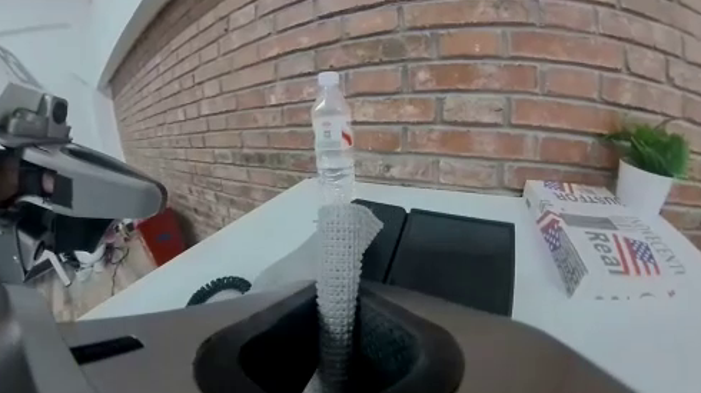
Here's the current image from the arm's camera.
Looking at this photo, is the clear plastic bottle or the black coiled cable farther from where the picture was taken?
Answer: The clear plastic bottle.
